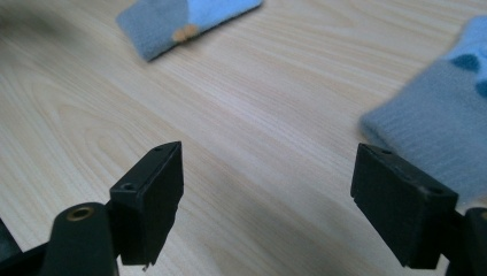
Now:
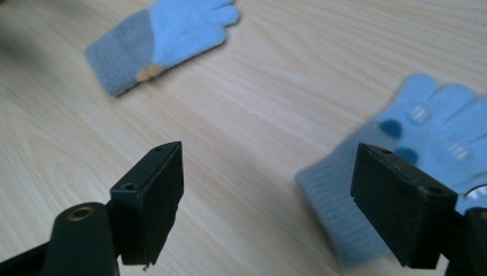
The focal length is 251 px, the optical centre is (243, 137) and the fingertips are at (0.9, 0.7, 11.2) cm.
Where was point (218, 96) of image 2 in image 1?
[260, 53]
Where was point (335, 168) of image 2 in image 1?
[409, 105]
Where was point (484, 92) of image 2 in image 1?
out of view
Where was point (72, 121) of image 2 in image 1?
[102, 86]
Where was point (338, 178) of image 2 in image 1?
[414, 114]
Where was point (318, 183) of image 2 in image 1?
[392, 120]
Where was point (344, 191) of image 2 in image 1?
[423, 127]
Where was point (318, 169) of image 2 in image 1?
[388, 108]
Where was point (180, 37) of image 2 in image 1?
[215, 1]
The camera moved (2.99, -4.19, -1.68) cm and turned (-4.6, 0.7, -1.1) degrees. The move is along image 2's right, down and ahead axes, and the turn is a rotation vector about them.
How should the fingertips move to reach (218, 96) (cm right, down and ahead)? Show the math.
Match in image 1: (260, 53)
Lens distortion: small
With the camera's turn undone = (260, 53) rotated by (4.6, -0.7, 1.1) degrees = (259, 30)
Disparity in y = 30 - 96 = -66 px
Pixels from centre = 30 - 137 = -107 px
Depth = (focal length × move down - pixels from centre × move ahead) / disparity = (251 × (-4.19) - (-107) × (-1.68)) / (-66) = (-1051.69 - 179.76) / (-66) = -1231.45 / (-66) = 18.7 cm
Right of the camera = (x - centre x) × depth / focal length = (218 - 243) × 18.7 / 251 = -1.9 cm
Down from the camera = (y - centre y) × depth / focal length = (96 - 137) × 18.7 / 251 = -3.1 cm
From the fingertips = (right, down, depth) - fingertips = (-1.9, -3.1, 18.7) - (0.9, 0.7, 11.2) = (-2.8, -3.8, 7.5) cm
If I closed now, would that point be between the fingertips? no
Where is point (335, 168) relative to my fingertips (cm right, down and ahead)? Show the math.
Match in image 1: (409, 105)
Lens distortion: small
With the camera's turn undone = (409, 105) rotated by (4.6, -0.7, 1.1) degrees = (408, 88)
Disparity in y = 88 - 168 = -80 px
Pixels from centre = 88 - 137 = -49 px
Depth = (focal length × move down - pixels from centre × move ahead) / disparity = (251 × (-4.19) - (-49) × (-1.68)) / (-80) = (-1051.69 - 82.32) / (-80) = -1134.01 / (-80) = 14.2 cm
Right of the camera = (x - centre x) × depth / focal length = (335 - 243) × 14.2 / 251 = 5.2 cm
Down from the camera = (y - centre y) × depth / focal length = (168 - 137) × 14.2 / 251 = 1.8 cm
From the fingertips = (right, down, depth) - fingertips = (5.2, 1.8, 14.2) - (0.9, 0.7, 11.2) = (4.3, 1.1, 3.0) cm
If I closed now, would that point be between the fingertips? no
